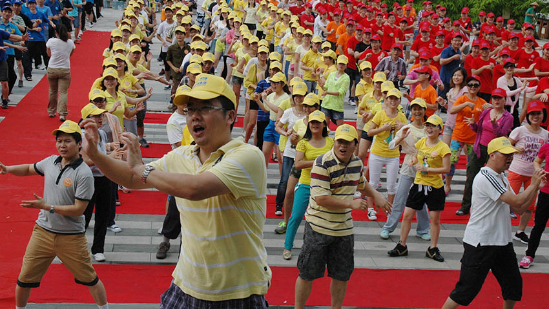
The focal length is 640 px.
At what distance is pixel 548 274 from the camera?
337 inches

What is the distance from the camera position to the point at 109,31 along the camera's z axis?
1185 inches

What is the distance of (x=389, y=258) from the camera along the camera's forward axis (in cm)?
881

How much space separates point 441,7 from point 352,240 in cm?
1997

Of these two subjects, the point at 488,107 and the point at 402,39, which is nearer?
the point at 488,107

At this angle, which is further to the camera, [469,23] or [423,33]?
[469,23]

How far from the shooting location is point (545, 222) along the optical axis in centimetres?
861

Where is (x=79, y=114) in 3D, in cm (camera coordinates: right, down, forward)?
(-482, -98, 1584)

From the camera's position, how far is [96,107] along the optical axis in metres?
7.95

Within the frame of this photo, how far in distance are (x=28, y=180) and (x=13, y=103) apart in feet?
20.2

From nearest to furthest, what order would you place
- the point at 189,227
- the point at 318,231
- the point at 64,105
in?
the point at 189,227
the point at 318,231
the point at 64,105

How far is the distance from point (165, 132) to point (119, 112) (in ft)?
15.6

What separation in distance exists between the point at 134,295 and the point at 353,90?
12.6 metres

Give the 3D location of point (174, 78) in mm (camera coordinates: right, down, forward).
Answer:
(-2404, -1816, 15312)

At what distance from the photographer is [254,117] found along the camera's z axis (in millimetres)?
13023

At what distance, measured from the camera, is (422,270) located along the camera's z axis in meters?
8.47

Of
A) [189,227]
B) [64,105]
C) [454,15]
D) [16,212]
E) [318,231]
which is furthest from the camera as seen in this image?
[454,15]

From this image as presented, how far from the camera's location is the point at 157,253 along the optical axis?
8.38 m

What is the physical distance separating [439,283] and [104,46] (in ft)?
68.1

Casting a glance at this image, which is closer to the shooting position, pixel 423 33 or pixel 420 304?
pixel 420 304

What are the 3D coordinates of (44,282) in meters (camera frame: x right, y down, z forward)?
(-2.69, 1.49, 7.46)

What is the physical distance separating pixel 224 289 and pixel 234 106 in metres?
1.03

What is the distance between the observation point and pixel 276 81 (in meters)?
11.1
